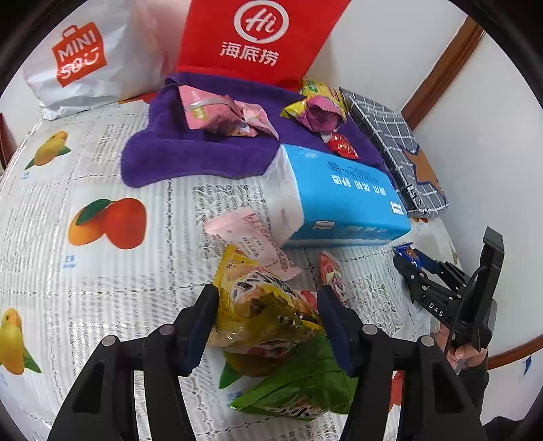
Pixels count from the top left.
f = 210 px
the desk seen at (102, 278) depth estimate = 0.124 meters
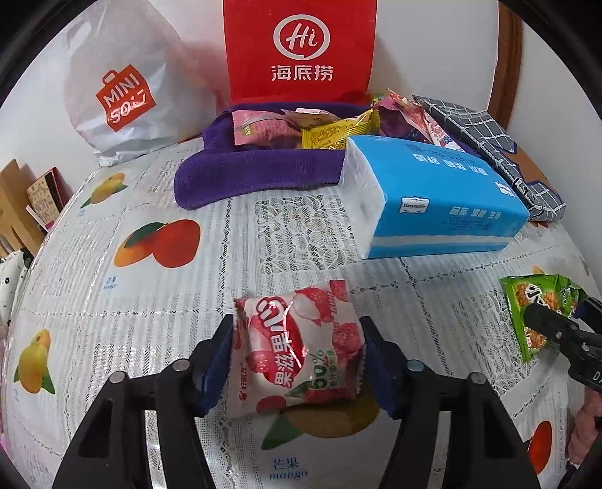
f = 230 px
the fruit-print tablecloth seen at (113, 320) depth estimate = 0.119 meters
